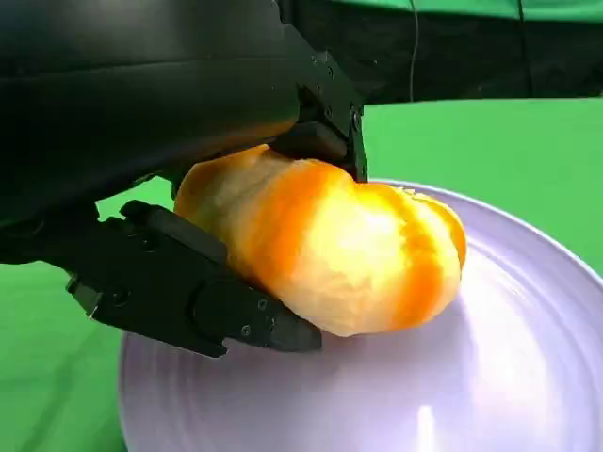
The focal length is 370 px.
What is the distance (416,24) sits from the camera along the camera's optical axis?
678mm

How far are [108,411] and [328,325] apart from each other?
0.098 m

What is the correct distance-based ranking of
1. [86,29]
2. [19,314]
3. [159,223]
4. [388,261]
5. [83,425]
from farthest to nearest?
[19,314]
[83,425]
[388,261]
[159,223]
[86,29]

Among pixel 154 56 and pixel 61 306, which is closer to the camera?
pixel 154 56

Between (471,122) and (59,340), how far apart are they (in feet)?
1.248

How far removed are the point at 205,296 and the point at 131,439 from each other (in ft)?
0.186

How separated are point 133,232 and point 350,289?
0.205ft

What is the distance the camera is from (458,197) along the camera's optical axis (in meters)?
0.211

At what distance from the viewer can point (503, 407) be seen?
13.6 centimetres

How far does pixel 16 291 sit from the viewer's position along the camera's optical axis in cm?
20.0

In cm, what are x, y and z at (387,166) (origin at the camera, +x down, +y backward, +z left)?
(-5.0, -30.1, -6.6)

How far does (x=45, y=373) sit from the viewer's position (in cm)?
15.9

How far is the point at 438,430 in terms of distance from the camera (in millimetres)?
131

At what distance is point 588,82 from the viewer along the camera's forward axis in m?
0.736

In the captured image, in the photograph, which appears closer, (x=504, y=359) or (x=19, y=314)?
(x=504, y=359)

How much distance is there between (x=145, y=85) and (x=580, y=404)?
0.172 metres

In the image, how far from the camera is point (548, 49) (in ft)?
2.300

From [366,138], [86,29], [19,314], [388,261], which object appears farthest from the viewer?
[366,138]

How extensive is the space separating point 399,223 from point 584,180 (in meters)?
0.233

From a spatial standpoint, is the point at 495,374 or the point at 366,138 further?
the point at 366,138

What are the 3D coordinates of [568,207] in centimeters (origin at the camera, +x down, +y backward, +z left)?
(-1.3, -24.3, -17.3)

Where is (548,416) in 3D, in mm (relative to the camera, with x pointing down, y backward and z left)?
(69, -133, -88)

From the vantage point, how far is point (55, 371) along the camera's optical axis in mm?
160
